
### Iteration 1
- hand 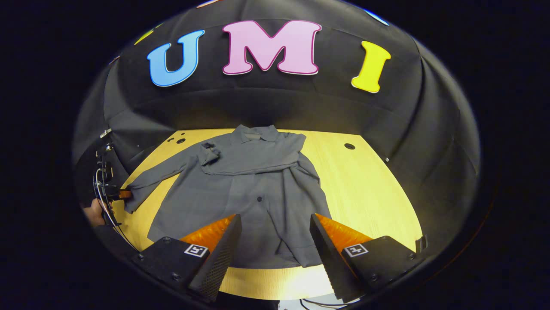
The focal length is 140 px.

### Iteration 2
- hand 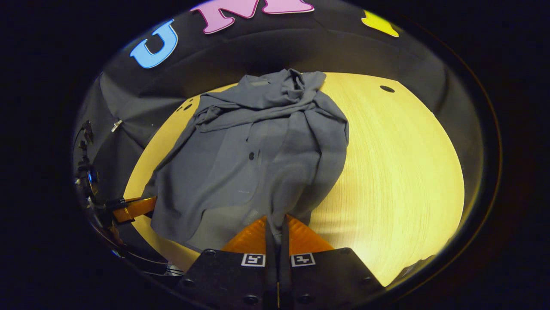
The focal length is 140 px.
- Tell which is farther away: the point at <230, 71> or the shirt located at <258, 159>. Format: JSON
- {"value": "point at <230, 71>"}
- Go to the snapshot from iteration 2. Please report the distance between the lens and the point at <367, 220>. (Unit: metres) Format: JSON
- {"value_m": 0.144}
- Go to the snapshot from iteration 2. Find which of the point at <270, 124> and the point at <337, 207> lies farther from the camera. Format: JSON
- {"value": "point at <270, 124>"}
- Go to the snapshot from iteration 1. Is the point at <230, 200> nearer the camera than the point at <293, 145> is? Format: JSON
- {"value": true}
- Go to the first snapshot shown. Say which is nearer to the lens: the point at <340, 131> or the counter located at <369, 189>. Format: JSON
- {"value": "counter located at <369, 189>"}
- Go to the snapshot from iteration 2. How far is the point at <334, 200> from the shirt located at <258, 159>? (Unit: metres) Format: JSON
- {"value_m": 0.149}
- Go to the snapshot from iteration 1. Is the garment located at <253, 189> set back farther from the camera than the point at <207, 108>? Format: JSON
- {"value": false}
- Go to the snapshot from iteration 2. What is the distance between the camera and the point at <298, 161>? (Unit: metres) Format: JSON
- {"value_m": 0.211}
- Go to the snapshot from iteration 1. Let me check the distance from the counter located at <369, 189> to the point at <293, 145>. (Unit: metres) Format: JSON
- {"value_m": 0.342}
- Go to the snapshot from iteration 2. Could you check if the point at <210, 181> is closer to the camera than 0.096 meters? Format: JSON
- {"value": false}
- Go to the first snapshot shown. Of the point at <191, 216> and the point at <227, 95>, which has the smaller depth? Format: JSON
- {"value": "point at <191, 216>"}
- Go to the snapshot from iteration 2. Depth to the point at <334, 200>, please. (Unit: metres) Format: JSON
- {"value_m": 0.177}
